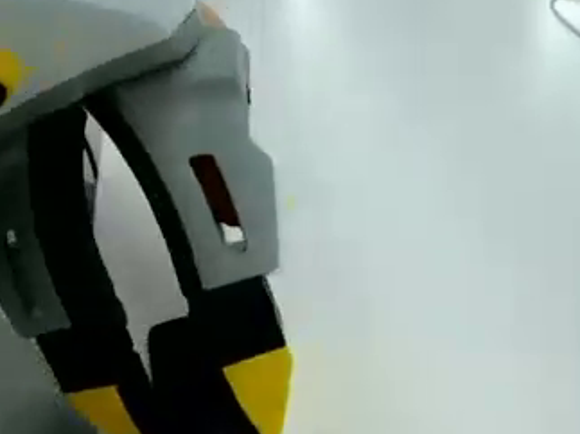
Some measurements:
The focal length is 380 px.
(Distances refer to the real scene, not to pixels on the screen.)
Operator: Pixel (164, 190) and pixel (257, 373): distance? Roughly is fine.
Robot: 6cm
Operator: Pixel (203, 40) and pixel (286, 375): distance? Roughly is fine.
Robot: 9cm
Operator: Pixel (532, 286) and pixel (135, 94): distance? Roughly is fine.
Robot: 18cm
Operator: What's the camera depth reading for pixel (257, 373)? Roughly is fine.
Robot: 10cm
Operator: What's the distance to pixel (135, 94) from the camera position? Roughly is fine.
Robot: 8cm
